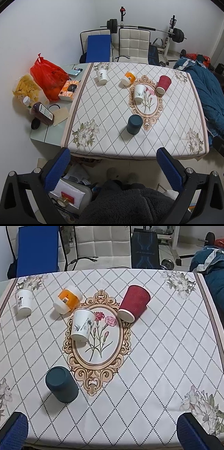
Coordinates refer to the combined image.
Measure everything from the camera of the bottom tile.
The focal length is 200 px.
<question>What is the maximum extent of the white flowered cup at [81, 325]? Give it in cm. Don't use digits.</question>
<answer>Eleven centimetres.</answer>
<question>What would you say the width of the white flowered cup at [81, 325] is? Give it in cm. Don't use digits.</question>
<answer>Six centimetres.</answer>
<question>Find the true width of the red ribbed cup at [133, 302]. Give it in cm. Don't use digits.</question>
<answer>Eight centimetres.</answer>
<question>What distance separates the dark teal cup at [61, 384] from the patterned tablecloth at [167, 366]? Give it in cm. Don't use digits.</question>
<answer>Thirty-one centimetres.</answer>
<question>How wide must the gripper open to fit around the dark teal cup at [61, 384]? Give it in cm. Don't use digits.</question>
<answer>Seven centimetres.</answer>
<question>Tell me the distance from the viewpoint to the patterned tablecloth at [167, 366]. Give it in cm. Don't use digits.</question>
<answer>Fifty-seven centimetres.</answer>
